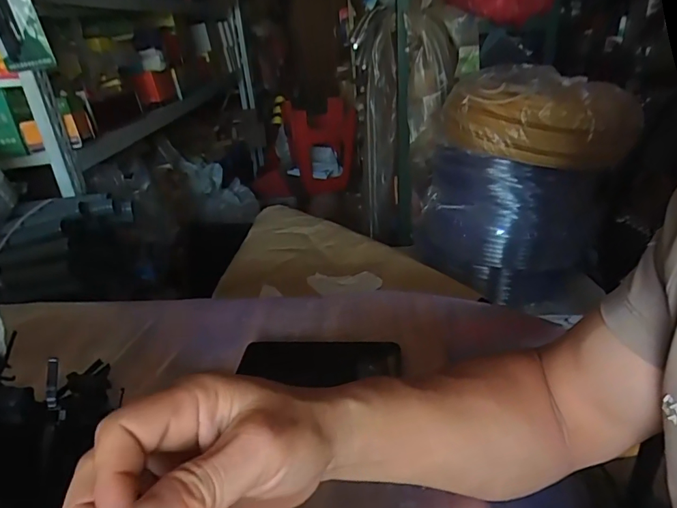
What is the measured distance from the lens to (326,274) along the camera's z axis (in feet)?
3.429

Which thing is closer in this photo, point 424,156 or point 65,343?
point 65,343

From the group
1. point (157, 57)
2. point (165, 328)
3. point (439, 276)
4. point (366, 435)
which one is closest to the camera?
point (366, 435)

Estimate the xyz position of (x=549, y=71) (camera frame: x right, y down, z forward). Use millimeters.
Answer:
(388, -335, 848)

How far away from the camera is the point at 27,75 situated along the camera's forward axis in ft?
2.608

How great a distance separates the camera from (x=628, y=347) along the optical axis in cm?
28.5

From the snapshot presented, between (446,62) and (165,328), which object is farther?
(446,62)

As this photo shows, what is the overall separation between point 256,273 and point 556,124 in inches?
26.32

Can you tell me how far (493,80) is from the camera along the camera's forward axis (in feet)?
2.974

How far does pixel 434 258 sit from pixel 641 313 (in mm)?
747

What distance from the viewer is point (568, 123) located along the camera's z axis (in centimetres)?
77.9

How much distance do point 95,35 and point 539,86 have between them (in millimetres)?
936

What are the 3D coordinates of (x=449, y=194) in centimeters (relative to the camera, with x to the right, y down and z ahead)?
(22.4, -12.1, 93.3)

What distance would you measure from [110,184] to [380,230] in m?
0.780

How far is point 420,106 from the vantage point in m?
1.098

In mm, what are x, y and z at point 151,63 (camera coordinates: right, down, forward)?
(-496, -503, 1222)

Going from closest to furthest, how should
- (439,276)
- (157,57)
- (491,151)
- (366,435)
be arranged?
(366,435)
(491,151)
(439,276)
(157,57)

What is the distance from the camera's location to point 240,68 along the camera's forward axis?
2319 millimetres

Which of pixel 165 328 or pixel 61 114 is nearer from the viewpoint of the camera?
pixel 165 328

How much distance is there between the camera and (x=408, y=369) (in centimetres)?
47.3

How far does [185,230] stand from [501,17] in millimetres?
963

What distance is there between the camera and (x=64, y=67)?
0.876 meters

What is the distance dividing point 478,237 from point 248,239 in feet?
1.794
